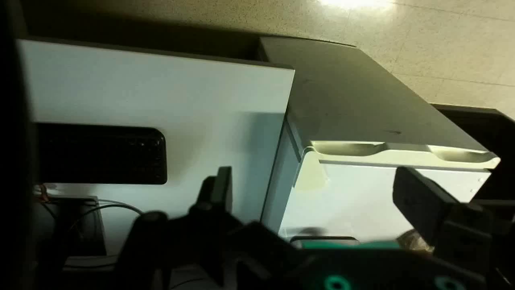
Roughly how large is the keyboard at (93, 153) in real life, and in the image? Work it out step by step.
True size ≈ 31.0 cm
Edges: (38, 154), (166, 152)
Apparent size = √((166 − 38)² + (154 − 152)²) = 128 px
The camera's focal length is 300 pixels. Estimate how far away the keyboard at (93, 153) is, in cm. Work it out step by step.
Distance from the camera = focal length × true size ÷ apparent size = 300 × 31.0 ÷ 128 = 72.7 cm
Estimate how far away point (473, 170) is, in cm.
71.5
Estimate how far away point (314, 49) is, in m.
1.303
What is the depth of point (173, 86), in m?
0.681
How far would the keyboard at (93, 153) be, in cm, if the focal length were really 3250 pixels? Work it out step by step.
Distance from the camera = focal length × true size ÷ apparent size = 3250 × 31.0 ÷ 128 = 787.1 cm
